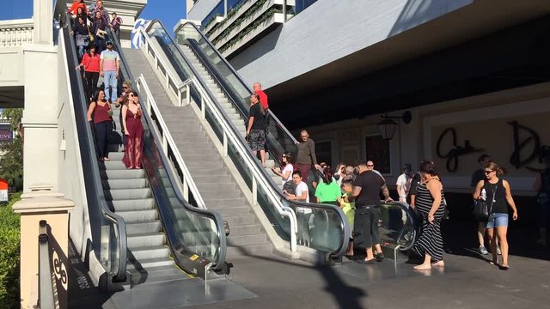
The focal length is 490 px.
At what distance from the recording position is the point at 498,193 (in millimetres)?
7695

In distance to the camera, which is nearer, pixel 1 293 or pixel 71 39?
pixel 1 293

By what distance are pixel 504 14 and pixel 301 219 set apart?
5512 millimetres

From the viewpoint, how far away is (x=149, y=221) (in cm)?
857

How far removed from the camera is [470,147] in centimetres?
1374

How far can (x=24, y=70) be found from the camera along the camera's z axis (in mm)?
14852

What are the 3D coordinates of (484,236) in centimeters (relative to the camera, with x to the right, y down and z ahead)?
(413, 162, 973)

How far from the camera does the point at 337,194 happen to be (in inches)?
354

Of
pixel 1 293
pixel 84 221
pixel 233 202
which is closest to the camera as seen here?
pixel 1 293

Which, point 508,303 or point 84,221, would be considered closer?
point 508,303

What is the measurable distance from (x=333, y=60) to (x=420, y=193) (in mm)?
6691

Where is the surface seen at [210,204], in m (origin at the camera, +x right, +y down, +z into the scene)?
(-1.30, 1.02, 9.98)

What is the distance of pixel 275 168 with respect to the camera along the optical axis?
11.3 m

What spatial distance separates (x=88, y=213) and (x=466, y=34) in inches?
339

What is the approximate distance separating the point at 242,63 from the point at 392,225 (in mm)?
13590

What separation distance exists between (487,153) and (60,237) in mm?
11309

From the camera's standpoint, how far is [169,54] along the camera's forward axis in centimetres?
1650

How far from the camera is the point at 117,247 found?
635cm

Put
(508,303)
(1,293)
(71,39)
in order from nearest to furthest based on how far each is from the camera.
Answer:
(1,293) → (508,303) → (71,39)

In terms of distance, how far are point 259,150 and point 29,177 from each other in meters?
7.59

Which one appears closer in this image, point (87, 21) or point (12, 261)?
point (12, 261)

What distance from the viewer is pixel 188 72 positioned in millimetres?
14992

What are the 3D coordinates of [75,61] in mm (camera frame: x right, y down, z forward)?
(-4936, -2304, 12180)
